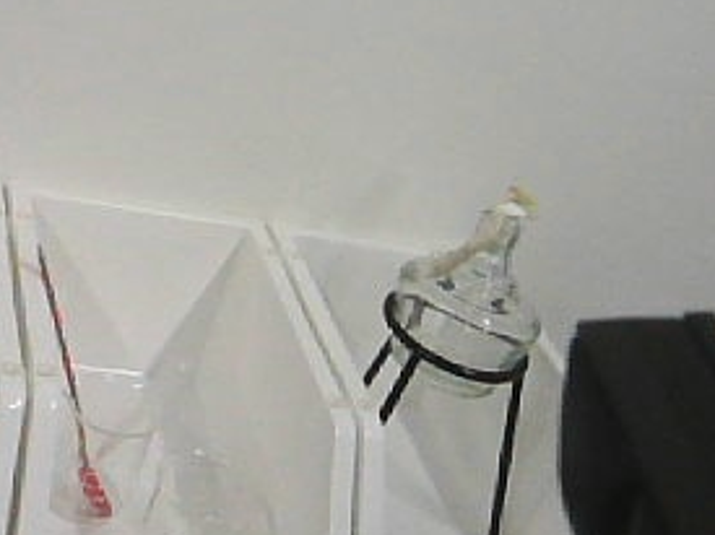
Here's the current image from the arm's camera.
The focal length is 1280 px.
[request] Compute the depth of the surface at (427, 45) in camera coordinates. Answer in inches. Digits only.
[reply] 29.2
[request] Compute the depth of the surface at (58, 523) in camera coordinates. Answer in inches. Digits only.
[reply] 25.8
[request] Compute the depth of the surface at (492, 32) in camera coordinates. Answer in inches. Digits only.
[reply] 29.6
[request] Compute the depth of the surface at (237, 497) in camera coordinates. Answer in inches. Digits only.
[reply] 27.4
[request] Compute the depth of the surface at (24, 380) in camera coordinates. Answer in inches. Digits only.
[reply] 22.1
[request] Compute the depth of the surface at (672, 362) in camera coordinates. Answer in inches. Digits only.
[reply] 4.8
